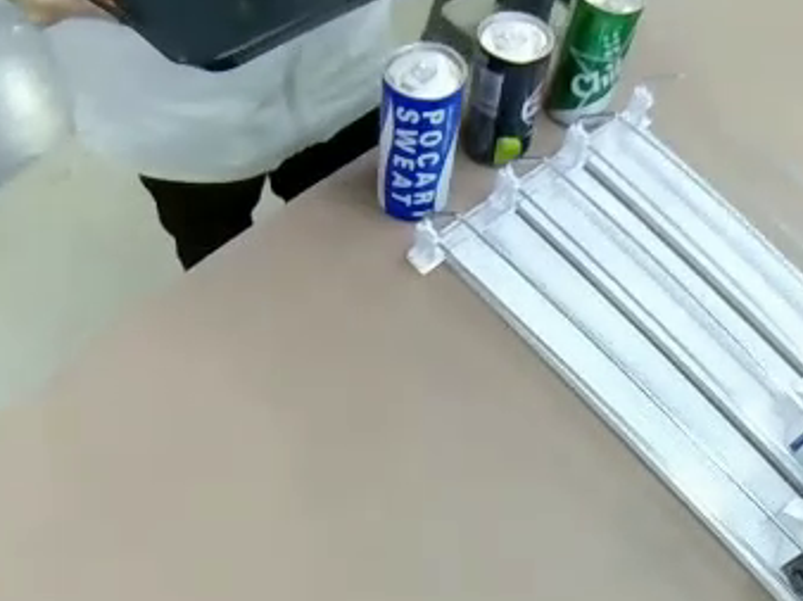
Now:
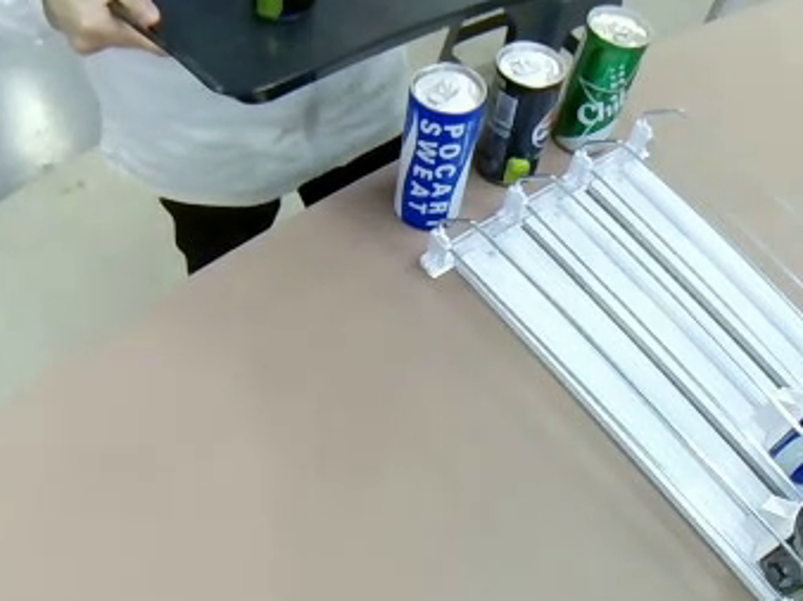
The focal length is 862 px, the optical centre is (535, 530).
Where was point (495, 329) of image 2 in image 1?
[491, 326]
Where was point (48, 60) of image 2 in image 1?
[25, 46]
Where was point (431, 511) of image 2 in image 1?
[430, 531]
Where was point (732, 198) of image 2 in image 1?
[741, 167]
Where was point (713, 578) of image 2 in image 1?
[732, 584]
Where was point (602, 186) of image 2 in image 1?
[600, 162]
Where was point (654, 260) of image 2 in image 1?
[659, 240]
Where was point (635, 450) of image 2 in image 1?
[646, 452]
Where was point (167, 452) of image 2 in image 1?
[149, 483]
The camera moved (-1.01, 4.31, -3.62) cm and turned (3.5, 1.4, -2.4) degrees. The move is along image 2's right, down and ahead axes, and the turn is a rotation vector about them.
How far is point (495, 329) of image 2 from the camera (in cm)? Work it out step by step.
Same point in image 1: (491, 326)
Lens distortion: small
Without the rotation = (491, 326) rotated by (-3.5, -1.4, 2.4) degrees = (478, 379)
Shift in y = 379 - 329 = 50 px
Pixels from centre = 379 - 530 = -151 px
Depth = (focal length * move down - pixels from centre * move ahead) / shift = (862 * 4.31 - (-151) * (-3.62)) / 50 = (3715.22 - 546.62) / 50 = 3168.6 / 50 = 63.4 cm
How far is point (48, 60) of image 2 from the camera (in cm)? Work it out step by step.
Same point in image 1: (25, 46)
Lens distortion: too large to triangulate
Depth: about 165.5 cm
